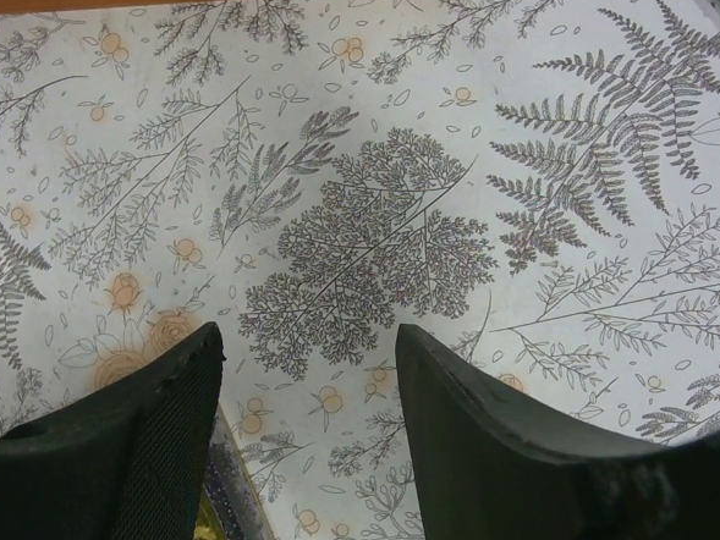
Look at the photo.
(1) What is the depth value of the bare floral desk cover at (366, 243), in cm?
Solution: 29.3 cm.
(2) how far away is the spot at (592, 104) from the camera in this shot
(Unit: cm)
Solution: 28.8 cm.
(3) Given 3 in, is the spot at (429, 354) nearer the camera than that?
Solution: No.
